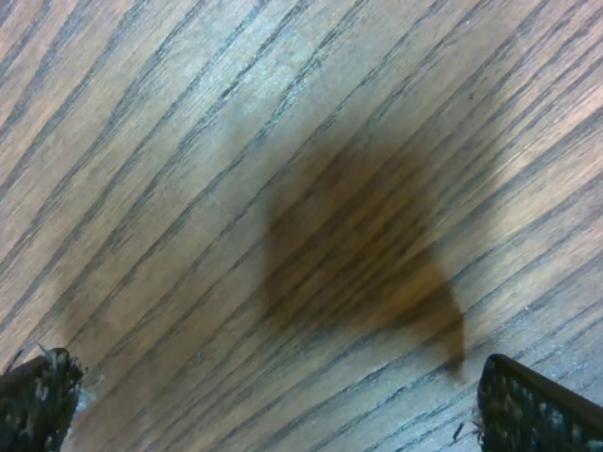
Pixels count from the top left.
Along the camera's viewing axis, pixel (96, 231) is 0.104 m out.
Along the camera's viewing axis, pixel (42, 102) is 0.099 m out.
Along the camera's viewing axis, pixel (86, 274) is 0.107 m out.
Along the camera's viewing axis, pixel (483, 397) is 0.098 m out.
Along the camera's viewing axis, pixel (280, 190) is 0.101 m out.
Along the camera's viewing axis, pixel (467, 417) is 0.109 m out.
